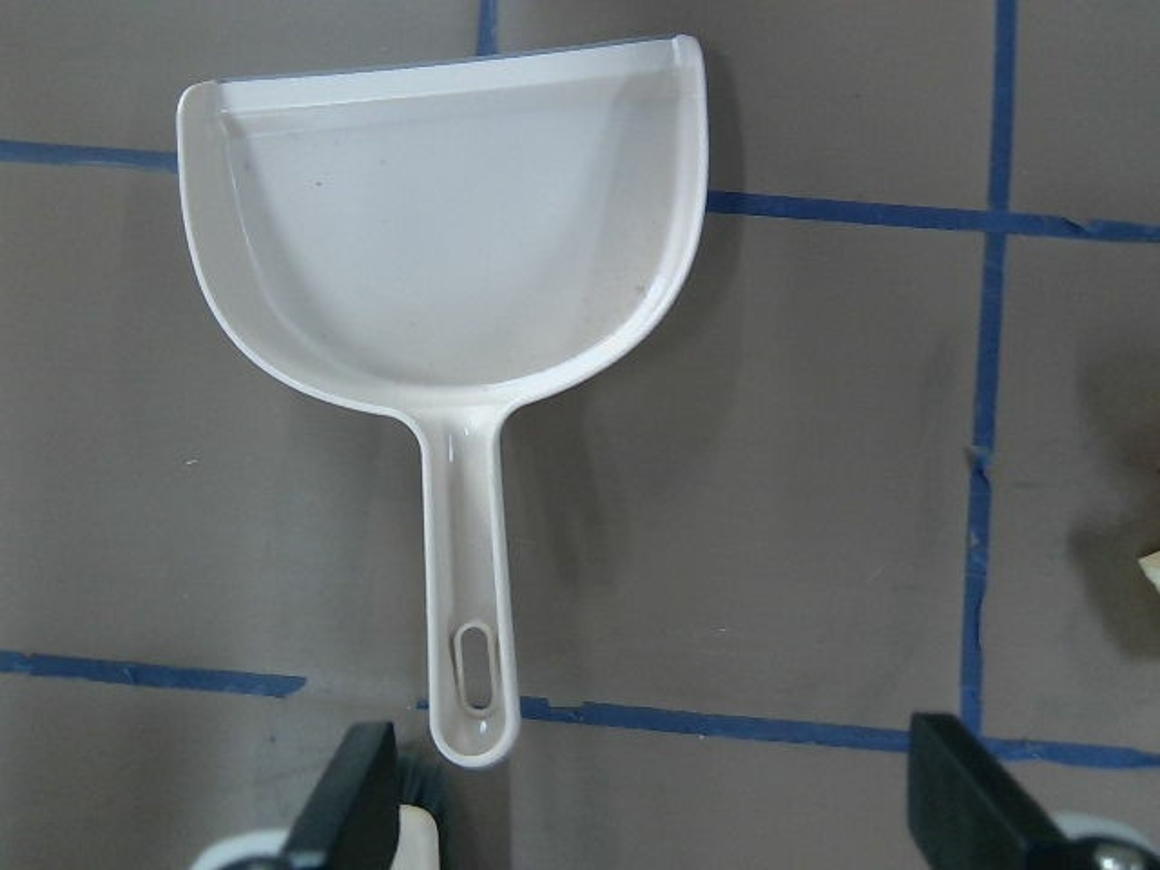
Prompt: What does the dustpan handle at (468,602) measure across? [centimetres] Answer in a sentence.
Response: Edge to edge, the dustpan handle at (468,602) spans 3.0 cm.

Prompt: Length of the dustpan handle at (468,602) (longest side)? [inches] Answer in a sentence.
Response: Lengthwise, the dustpan handle at (468,602) comes in at around 5.1 in.

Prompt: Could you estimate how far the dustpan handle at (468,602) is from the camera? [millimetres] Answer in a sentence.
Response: The depth of the dustpan handle at (468,602) is 319 mm.

